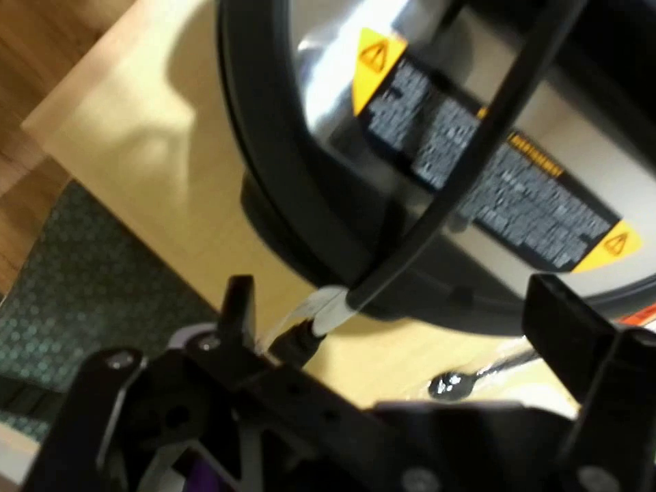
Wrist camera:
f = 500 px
The scene depth at the spot at <609, 463> is 7.4 cm.
The white tag at <331, 309> and the black spoon at <452, 385> differ in depth, and the closer of them is the white tag.
The range from the camera to the spot at <31, 287> is 75.9 cm.
